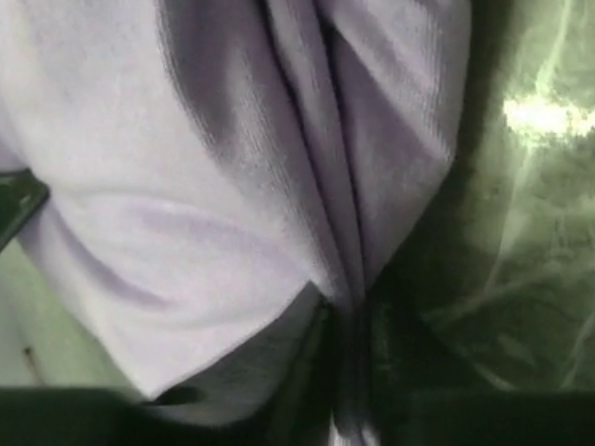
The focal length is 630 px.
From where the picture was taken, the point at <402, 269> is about 14 cm away.
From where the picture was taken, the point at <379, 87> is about 11 cm away.
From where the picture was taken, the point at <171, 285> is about 21 cm away.
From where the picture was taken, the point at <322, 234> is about 12 cm away.
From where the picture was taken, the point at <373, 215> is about 12 cm away.
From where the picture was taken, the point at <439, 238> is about 13 cm away.
